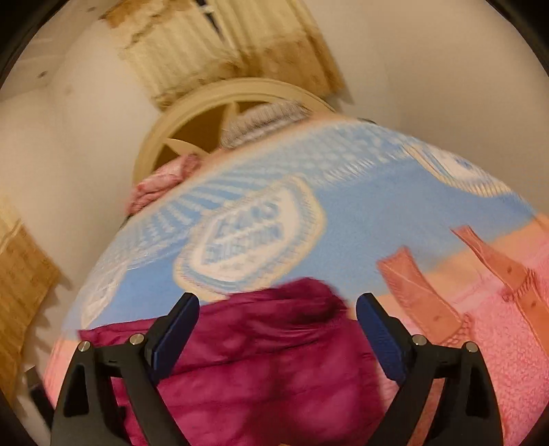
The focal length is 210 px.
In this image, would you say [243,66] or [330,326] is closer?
[330,326]

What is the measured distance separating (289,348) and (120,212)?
231.0cm

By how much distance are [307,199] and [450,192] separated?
11.34 inches

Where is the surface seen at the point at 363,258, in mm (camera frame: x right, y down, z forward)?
(115, 32, 262)

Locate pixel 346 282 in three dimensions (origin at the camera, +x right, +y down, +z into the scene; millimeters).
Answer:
(87, 59, 248)

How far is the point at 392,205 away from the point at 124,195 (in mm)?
2214

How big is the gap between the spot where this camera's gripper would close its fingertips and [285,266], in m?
0.188

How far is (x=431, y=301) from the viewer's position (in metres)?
0.172

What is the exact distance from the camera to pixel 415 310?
17.6 centimetres

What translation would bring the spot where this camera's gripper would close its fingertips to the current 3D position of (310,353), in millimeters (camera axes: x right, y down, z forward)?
(31, 76, 47)

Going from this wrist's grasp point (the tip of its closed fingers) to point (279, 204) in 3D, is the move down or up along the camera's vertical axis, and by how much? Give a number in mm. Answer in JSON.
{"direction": "up", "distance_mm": 104}

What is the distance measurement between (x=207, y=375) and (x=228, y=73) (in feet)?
5.653

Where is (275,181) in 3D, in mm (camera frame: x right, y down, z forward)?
(-2, -149, 574)

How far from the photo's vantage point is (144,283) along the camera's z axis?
0.447 metres

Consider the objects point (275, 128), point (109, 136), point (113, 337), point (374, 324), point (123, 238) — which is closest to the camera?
point (374, 324)

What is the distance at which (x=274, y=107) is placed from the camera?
119.8cm

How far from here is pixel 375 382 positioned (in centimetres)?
13.4

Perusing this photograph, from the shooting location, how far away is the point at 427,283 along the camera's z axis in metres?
0.189

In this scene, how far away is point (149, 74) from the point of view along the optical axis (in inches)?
43.15

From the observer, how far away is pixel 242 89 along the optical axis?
126.6 centimetres

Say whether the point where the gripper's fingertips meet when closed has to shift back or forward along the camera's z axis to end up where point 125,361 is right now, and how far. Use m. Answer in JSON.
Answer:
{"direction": "back", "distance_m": 0.080}

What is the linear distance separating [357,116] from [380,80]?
0.424m

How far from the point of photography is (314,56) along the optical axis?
1.116 metres

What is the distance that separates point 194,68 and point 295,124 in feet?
3.187

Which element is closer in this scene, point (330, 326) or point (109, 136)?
point (330, 326)

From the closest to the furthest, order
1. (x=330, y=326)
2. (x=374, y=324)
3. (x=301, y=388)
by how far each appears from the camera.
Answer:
(x=374, y=324), (x=301, y=388), (x=330, y=326)

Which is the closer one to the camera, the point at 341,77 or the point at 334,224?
the point at 334,224
